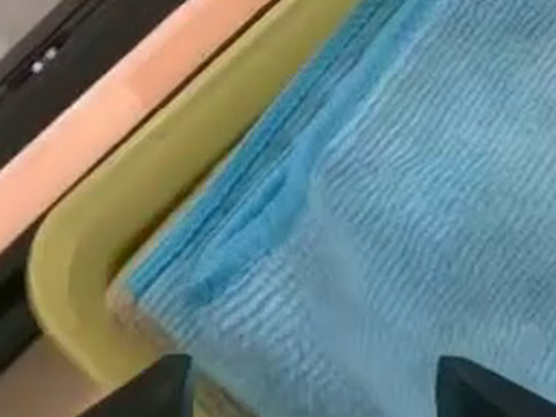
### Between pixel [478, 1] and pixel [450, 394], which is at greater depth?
pixel [478, 1]

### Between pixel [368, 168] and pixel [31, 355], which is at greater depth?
pixel [31, 355]

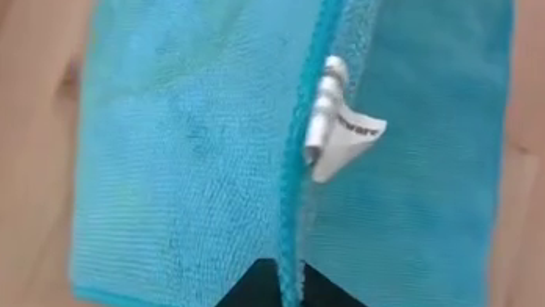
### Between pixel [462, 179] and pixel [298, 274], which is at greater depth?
pixel [462, 179]

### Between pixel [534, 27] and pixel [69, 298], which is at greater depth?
pixel [534, 27]

